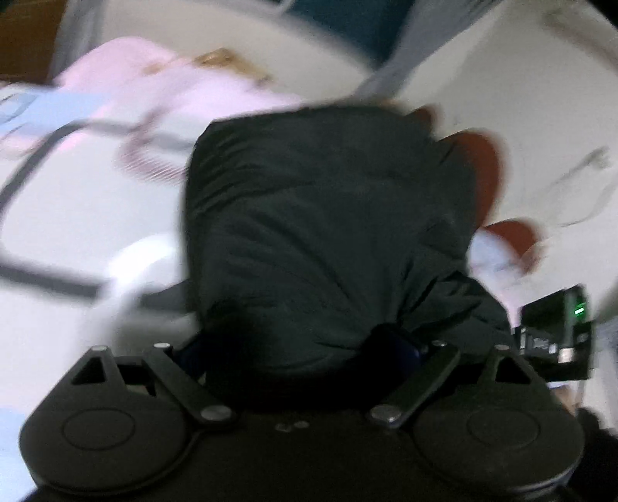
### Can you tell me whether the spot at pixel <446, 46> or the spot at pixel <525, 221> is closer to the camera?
spot at pixel <525, 221>

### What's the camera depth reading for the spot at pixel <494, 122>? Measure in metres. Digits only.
1.272

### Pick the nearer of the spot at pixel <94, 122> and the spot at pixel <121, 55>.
spot at pixel <94, 122>

